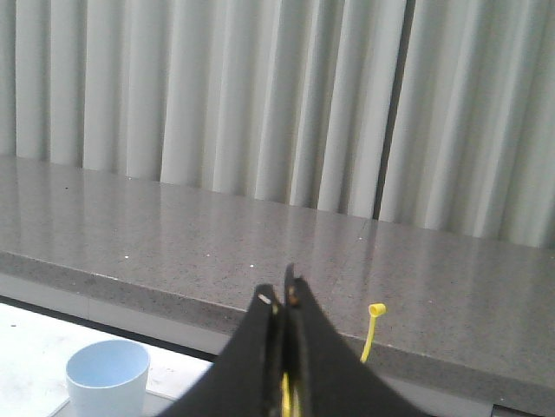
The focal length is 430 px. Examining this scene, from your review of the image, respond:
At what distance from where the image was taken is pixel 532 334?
605 mm

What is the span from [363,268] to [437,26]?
0.565 meters

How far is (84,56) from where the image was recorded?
46.90 inches

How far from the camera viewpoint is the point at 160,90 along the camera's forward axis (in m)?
1.155

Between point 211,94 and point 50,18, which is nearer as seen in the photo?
point 211,94

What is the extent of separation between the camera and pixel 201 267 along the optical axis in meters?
0.723

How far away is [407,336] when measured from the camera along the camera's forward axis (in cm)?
56.8

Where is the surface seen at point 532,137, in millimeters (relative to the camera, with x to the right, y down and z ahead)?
(586, -139, 983)

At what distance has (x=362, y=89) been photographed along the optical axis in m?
1.013

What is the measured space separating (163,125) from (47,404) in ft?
2.639

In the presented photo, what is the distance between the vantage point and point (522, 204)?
1020 mm

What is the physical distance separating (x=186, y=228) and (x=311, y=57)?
1.600ft

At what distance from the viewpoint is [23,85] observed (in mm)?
1228

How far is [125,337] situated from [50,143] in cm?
83.2

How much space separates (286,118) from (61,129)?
66.5cm

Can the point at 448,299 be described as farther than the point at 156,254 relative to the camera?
No

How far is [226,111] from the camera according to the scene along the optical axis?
107.1 cm

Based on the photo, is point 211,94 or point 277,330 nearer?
point 277,330

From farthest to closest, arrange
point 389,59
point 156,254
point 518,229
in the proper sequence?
1. point 518,229
2. point 389,59
3. point 156,254

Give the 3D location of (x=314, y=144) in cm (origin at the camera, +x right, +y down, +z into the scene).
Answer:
(10.0, -13.7, 108.1)

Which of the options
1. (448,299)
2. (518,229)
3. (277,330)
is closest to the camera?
(277,330)

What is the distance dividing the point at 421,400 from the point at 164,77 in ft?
3.145

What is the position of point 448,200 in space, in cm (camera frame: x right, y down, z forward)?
(41.6, 0.3, 102.7)
